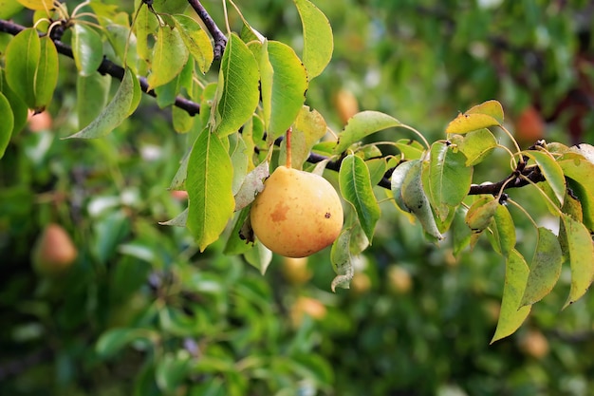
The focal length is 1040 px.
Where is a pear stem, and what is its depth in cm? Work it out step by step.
Pixel: (288, 148)
Endpoints: (288, 168), (289, 126)
Span in the image = √((289 - 288)² + (168 - 126)²) = 42 px
Physical span ≈ 3.0 cm
Depth = focal length × physical span / span in the image = 1040 × 3.0 / 42 = 74.3 cm
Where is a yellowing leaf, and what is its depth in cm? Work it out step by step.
Pixel: (578, 256)
Endpoints: (572, 217), (581, 296)
Span in the image = √((581 - 572)² + (296 - 217)²) = 80 px
Physical span ≈ 5.2 cm
Depth = focal length × physical span / span in the image = 1040 × 5.2 / 80 = 67.6 cm
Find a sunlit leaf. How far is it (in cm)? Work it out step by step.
Pixel: (209, 189)
Endpoints: (203, 250), (210, 132)
Span in the image = √((210 - 203)² + (250 - 132)²) = 118 px
Physical span ≈ 7.8 cm
Depth = focal length × physical span / span in the image = 1040 × 7.8 / 118 = 68.7 cm
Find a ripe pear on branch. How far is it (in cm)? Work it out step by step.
Pixel: (296, 211)
Endpoints: (287, 131), (306, 255)
Span in the image = √((306 - 287)² + (255 - 131)²) = 125 px
Physical span ≈ 8.9 cm
Depth = focal length × physical span / span in the image = 1040 × 8.9 / 125 = 74.0 cm
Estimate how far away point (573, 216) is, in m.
0.71
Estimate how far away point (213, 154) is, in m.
0.69
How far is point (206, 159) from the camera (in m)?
0.69
